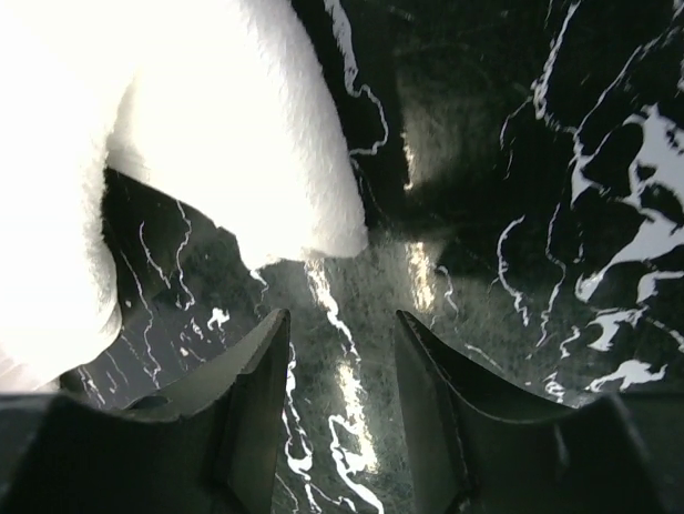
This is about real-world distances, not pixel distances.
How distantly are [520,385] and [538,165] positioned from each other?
0.084m

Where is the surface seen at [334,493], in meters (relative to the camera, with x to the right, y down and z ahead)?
(-0.005, 0.146, 0.264)

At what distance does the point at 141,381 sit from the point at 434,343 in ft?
0.935

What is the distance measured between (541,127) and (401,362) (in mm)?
79

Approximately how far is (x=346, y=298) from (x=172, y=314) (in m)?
0.129

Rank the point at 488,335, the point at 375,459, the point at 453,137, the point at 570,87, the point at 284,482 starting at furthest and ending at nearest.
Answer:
the point at 284,482 > the point at 375,459 > the point at 488,335 > the point at 453,137 > the point at 570,87

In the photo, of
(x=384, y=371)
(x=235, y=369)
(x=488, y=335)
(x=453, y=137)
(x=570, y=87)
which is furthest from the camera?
(x=384, y=371)

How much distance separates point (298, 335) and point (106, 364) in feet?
0.700

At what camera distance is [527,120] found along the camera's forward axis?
4.82 inches

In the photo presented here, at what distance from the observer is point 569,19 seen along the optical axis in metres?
0.108

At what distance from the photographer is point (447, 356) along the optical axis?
0.100 m

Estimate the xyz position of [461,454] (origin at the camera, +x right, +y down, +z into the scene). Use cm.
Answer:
(1.8, 3.0, 6.5)

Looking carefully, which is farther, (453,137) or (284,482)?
(284,482)

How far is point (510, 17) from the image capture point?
4.47 inches

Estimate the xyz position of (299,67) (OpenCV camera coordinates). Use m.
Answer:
(-0.012, -0.053, 0.121)

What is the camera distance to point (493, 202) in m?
0.137

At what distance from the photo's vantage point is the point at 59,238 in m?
0.196

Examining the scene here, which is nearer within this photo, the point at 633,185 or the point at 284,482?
the point at 633,185

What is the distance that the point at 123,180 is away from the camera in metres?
0.224

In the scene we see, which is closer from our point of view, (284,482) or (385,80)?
(385,80)

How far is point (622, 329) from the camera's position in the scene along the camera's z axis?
13.5cm

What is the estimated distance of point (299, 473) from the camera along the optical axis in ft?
0.894

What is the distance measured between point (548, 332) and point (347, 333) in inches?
3.29
